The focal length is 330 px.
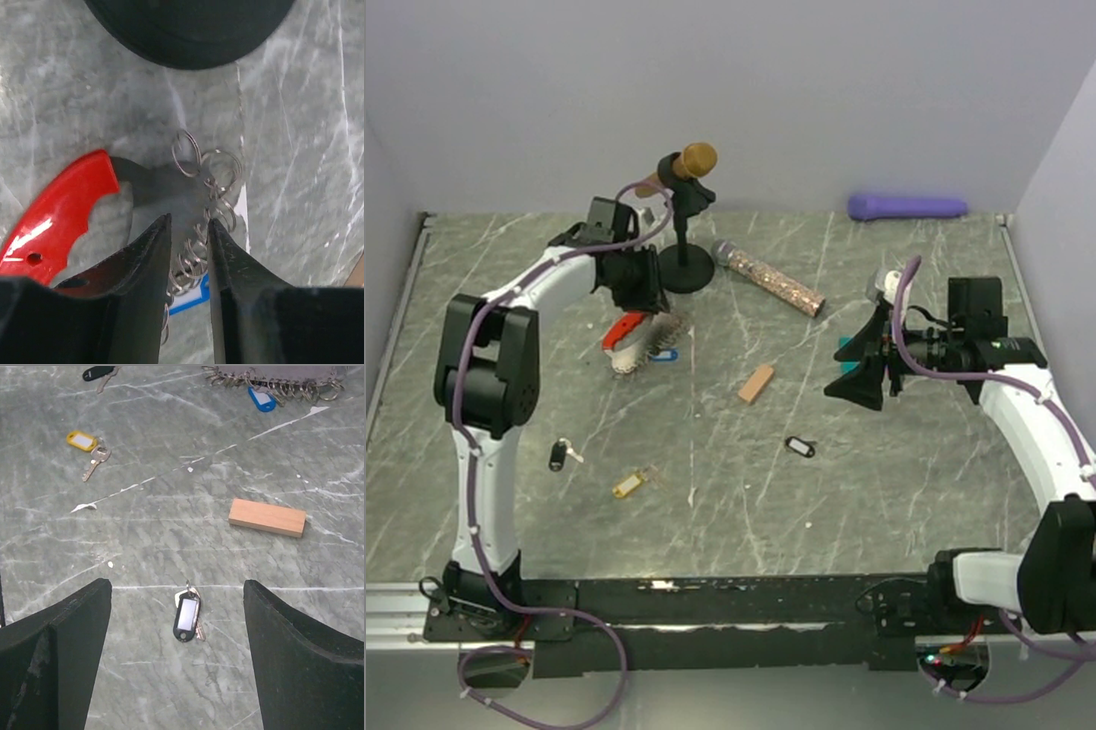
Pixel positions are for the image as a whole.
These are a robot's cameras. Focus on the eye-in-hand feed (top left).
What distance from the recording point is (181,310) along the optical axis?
20.8cm

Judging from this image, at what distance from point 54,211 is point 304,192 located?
0.507 ft

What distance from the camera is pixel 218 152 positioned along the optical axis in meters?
0.182

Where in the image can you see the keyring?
[195,248]

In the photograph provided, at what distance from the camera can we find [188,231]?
18.3 cm

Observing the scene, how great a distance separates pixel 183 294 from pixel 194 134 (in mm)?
98

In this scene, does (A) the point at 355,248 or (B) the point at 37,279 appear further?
(A) the point at 355,248

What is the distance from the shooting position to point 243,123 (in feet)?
0.597

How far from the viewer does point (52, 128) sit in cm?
14.8

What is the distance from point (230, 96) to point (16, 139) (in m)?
0.105

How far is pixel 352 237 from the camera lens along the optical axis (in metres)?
0.252

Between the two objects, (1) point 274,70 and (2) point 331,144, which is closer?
(1) point 274,70

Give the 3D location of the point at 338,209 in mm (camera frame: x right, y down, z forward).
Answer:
(116, 21, 235)

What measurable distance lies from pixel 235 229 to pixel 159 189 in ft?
0.208

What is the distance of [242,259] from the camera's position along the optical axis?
0.093 metres

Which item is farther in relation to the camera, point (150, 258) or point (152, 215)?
point (152, 215)

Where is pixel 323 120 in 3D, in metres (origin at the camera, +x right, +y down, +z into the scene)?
(0.090, -0.039, 0.202)

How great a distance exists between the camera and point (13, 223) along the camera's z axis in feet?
0.513
